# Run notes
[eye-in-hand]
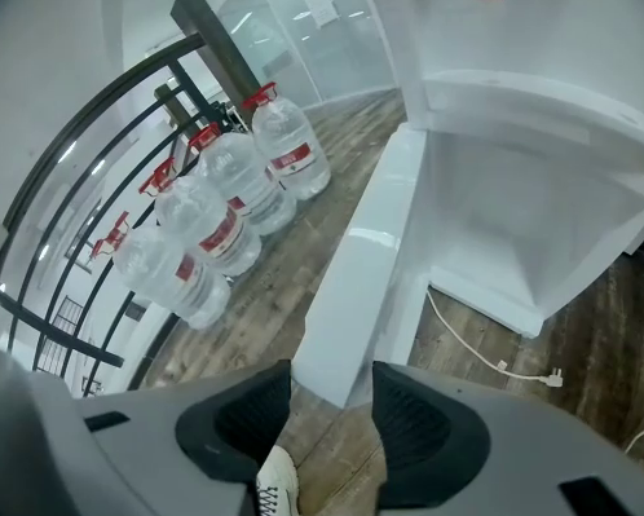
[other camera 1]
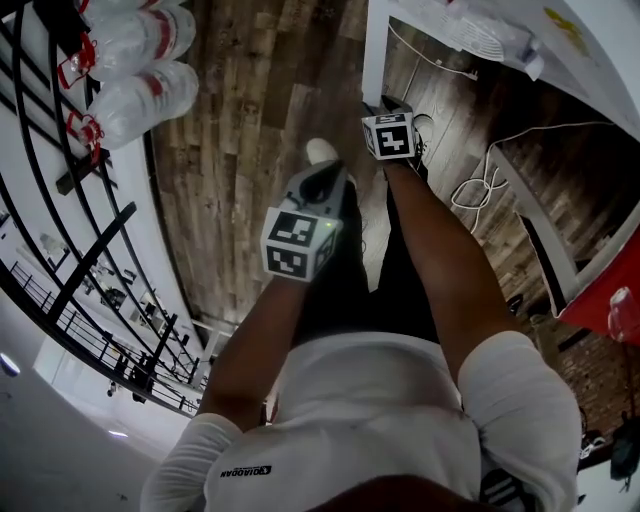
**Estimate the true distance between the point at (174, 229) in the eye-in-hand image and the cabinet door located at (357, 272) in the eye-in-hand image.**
740 millimeters.

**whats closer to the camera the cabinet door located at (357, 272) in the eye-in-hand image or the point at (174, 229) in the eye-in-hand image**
The cabinet door located at (357, 272) in the eye-in-hand image.

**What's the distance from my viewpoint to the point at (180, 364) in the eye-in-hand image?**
689 millimeters.

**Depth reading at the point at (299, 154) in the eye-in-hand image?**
809 millimeters.

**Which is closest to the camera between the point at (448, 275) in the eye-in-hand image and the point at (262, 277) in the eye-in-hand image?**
The point at (448, 275) in the eye-in-hand image.

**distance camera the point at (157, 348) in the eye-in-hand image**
788 millimeters.

